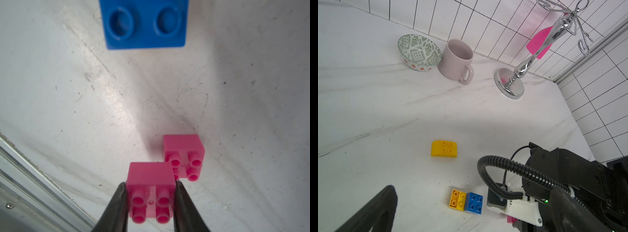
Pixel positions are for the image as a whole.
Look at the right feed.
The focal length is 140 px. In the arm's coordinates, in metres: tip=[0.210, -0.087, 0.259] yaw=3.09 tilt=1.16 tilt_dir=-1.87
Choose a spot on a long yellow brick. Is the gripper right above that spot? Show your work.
Long yellow brick: at (444, 149)
Going straight down, the gripper lands at: (411, 213)
Offset right in the image ≈ 0.043 m
Offset up in the image ≈ 0.116 m
Image right, in the arm's axes = (cos(yaw), sin(yaw)) = (cos(3.09), sin(3.09)) = (-0.999, 0.052)
Image up, in the arm's axes = (-sin(yaw), cos(yaw)) = (-0.052, -0.999)
Move = offset right × image right + offset up × image up = 0.043 × (-0.999, 0.052) + 0.116 × (-0.052, -0.999) = (-0.049, -0.114) m
Goal = tip + move = (0.210, -0.087) + (-0.049, -0.114) = (0.161, -0.201) m
Length of the move = √((-0.049)² + (-0.114)²) = 0.124 m
Lined up (within 0.02 m)? 0.124 ≥ 0.02, so no
